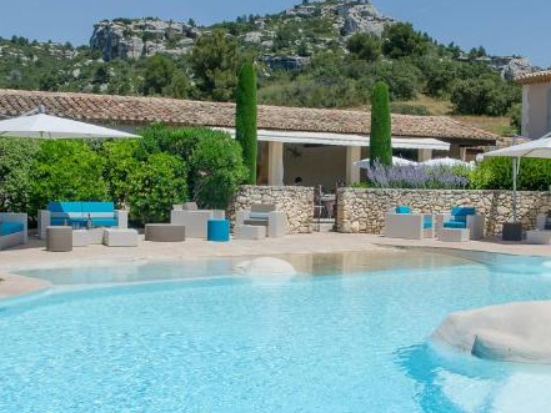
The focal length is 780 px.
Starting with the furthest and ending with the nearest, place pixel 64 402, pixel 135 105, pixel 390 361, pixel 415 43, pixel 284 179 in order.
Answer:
pixel 415 43 → pixel 284 179 → pixel 135 105 → pixel 390 361 → pixel 64 402

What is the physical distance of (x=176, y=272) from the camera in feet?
51.6

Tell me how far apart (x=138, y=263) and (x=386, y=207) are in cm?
1038

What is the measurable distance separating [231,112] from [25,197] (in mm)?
14852

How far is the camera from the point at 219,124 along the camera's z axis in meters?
32.9

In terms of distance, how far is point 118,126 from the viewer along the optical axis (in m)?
31.6

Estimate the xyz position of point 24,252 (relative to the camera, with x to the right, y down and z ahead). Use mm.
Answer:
(-5483, 993, 17463)

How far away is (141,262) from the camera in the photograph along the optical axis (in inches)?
662

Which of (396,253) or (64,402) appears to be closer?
(64,402)

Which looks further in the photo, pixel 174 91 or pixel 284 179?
pixel 174 91

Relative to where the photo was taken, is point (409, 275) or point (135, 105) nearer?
point (409, 275)

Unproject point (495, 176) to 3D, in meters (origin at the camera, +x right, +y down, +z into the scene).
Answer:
(7.56, -1.03, 26.45)

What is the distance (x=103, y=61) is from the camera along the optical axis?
74.8 m

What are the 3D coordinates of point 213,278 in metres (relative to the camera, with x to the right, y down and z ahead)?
(-1.19, 1.38, 15.23)

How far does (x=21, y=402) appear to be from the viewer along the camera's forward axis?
309 inches

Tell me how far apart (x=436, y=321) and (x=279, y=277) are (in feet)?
14.7

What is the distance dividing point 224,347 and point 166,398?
2.03m

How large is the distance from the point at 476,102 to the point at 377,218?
37.4 meters

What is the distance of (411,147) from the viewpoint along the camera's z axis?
36168mm

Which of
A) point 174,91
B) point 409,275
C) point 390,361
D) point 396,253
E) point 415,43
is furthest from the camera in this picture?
point 415,43

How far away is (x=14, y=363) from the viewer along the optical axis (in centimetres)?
919

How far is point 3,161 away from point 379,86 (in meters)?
13.4

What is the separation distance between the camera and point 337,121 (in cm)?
3753
